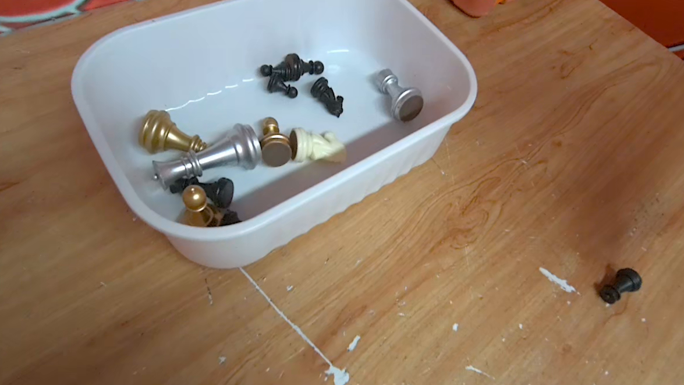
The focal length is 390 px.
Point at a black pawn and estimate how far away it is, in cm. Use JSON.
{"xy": [626, 284], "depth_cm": 28.5}
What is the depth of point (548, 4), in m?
0.488
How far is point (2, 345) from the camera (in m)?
0.210
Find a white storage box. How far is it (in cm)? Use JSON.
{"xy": [179, 63], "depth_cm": 28.4}
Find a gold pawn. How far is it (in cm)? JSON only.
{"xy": [160, 136], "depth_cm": 26.8}
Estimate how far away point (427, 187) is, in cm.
31.3
